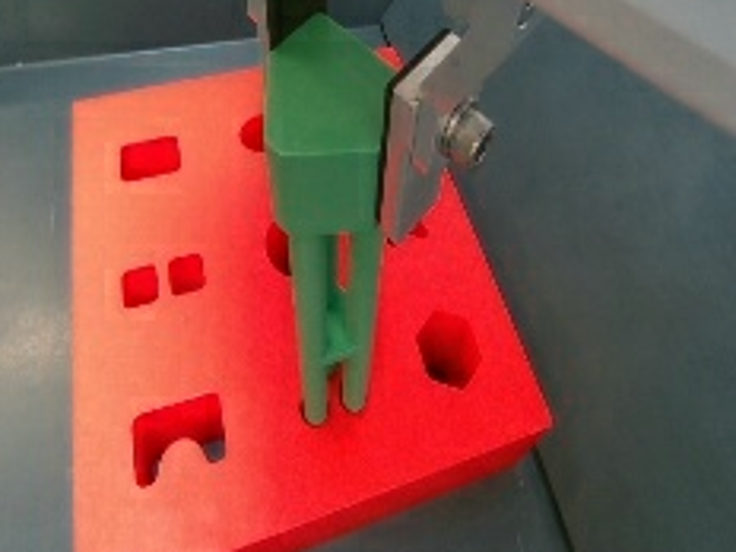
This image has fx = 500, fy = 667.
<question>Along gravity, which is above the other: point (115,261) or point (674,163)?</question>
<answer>point (674,163)</answer>
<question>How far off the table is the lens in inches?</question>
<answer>11.2 inches</answer>
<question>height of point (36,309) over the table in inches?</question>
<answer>0.0 inches</answer>
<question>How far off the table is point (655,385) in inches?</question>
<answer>2.3 inches</answer>
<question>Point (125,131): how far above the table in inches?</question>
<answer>2.0 inches</answer>
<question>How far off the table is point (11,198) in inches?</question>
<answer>0.0 inches</answer>
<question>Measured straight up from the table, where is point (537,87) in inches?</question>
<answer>2.7 inches</answer>
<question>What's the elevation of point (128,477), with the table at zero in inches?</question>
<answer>2.0 inches</answer>
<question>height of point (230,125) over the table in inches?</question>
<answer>2.0 inches</answer>
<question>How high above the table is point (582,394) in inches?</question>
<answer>1.3 inches</answer>
